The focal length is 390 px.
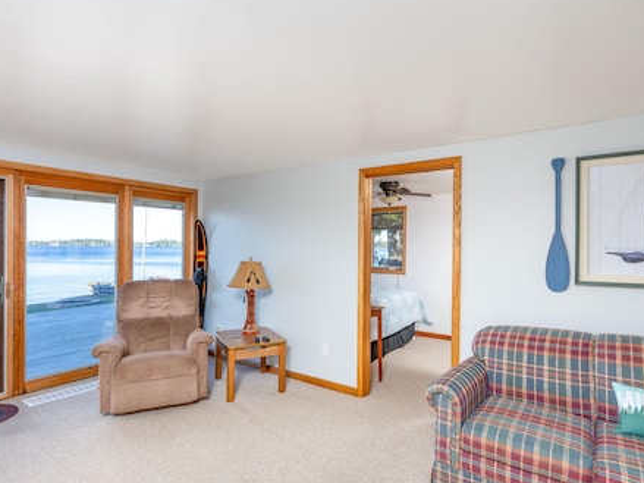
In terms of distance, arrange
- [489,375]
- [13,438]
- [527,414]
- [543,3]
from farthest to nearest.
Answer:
[13,438], [489,375], [527,414], [543,3]

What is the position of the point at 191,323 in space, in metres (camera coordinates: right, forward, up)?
(-1.32, 4.08, -0.85)

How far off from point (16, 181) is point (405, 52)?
388 cm

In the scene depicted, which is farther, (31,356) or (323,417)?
(31,356)

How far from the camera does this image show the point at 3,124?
121 inches

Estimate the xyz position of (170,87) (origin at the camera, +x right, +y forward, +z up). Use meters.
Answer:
(-0.84, 2.24, 0.86)

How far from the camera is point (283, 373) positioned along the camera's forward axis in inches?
149

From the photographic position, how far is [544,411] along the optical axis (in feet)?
7.14

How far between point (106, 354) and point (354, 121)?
2723 mm

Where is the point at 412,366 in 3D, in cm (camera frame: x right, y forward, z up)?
(112, 464, -151)

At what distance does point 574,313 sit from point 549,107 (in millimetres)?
1407

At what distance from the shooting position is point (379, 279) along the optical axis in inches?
269

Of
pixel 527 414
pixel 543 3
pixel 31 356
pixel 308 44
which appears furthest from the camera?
pixel 31 356

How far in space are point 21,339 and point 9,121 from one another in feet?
6.87

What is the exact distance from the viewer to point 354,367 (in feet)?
12.4

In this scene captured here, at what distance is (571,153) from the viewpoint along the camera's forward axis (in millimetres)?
2642

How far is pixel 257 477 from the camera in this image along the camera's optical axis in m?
2.41

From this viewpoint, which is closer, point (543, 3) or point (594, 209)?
point (543, 3)

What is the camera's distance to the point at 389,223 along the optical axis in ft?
22.3

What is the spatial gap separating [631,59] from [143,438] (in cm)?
378

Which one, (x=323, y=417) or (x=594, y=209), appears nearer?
(x=594, y=209)

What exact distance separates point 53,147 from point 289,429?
3307 mm

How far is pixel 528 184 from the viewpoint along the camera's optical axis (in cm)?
282
